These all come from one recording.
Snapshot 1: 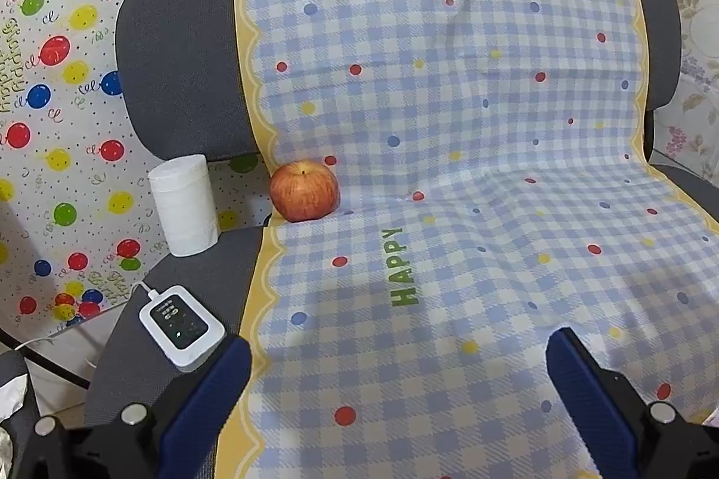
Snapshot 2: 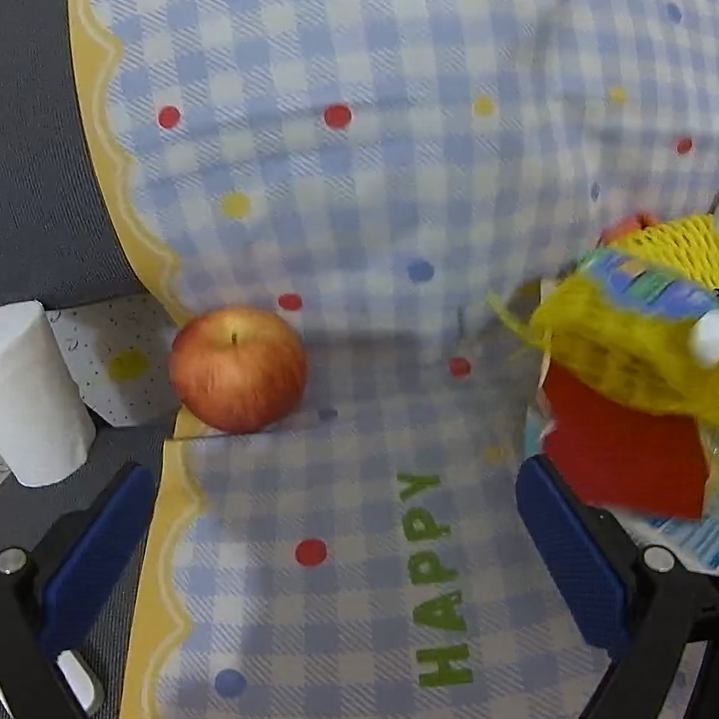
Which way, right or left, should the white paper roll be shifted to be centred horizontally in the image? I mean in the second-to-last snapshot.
right

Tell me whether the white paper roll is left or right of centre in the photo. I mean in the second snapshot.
left

